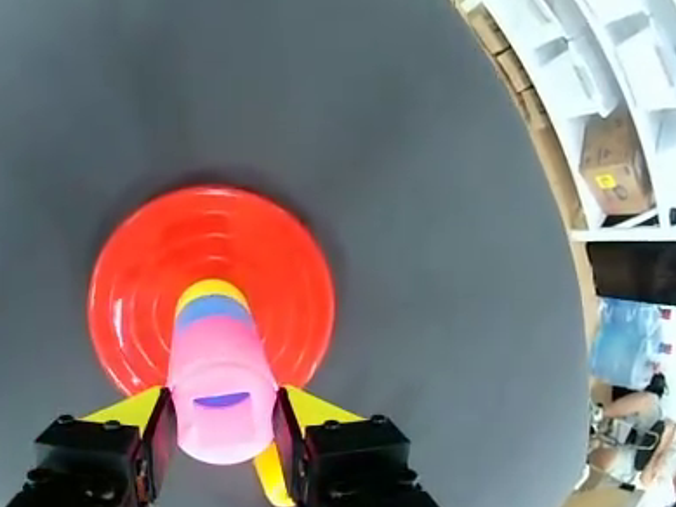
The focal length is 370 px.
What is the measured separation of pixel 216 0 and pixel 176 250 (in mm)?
209

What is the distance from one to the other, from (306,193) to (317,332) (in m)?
0.10

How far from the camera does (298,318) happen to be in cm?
24.3

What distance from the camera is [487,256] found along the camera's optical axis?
33.4 cm

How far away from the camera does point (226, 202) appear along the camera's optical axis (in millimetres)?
224

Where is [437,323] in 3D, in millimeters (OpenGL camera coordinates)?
(89, -60, -314)

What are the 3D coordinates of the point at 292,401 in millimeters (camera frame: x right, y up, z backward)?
(-11, -41, -96)

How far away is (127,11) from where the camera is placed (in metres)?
0.21

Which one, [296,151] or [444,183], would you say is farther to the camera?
[444,183]

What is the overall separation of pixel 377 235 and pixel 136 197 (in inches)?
7.17

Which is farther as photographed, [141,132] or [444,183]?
[444,183]

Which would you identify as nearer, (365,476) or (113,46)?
(365,476)

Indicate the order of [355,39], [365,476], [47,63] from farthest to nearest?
[355,39] → [47,63] → [365,476]

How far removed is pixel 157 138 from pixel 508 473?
1.740ft

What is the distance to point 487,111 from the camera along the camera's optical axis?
33.5cm

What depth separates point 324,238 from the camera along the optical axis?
0.895 feet

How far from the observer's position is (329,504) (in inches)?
2.51

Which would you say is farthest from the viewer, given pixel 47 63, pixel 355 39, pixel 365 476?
pixel 355 39

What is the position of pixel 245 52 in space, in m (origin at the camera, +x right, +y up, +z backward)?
(-0.062, 0.156, -0.247)

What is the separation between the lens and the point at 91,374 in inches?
8.28

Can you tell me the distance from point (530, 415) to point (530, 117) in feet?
4.35

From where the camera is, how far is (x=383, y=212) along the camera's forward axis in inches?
11.43

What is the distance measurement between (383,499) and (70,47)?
0.33 metres
